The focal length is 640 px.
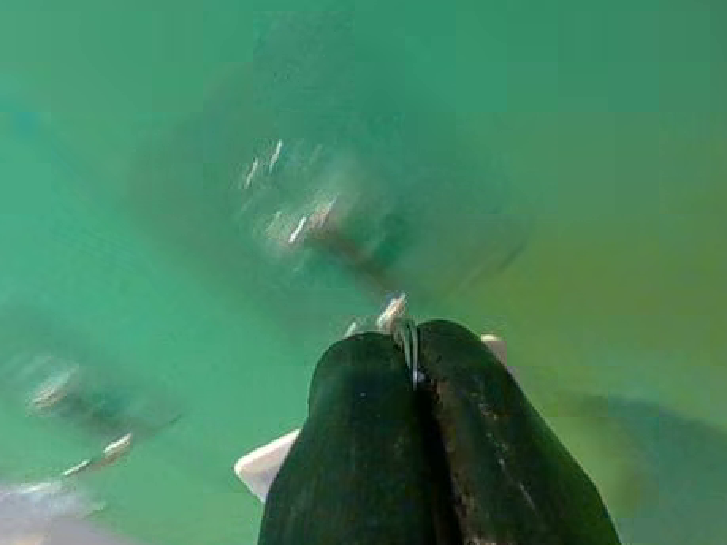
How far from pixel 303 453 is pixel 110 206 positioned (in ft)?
0.218

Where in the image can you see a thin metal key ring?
[398, 316]

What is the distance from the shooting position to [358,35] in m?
0.083

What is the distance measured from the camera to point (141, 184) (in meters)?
0.106

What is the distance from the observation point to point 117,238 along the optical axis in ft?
0.384

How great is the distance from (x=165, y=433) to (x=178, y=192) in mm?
89

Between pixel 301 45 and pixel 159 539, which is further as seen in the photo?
pixel 159 539

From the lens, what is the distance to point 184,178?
4.11 inches

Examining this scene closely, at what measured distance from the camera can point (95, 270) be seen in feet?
0.409

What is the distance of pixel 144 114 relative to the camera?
0.097 meters

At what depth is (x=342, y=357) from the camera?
3.15 inches

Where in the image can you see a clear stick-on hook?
(322, 219)

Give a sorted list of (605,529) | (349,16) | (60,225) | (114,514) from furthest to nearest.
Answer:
(114,514)
(60,225)
(349,16)
(605,529)

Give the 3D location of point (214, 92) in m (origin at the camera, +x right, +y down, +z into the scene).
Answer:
(-0.021, -0.026, 0.092)

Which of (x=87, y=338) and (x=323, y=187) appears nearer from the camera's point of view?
(x=323, y=187)

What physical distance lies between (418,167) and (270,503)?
0.052 meters

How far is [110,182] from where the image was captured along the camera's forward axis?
107 millimetres

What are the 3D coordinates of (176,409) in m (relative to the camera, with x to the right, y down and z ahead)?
(-0.047, 0.035, 0.161)
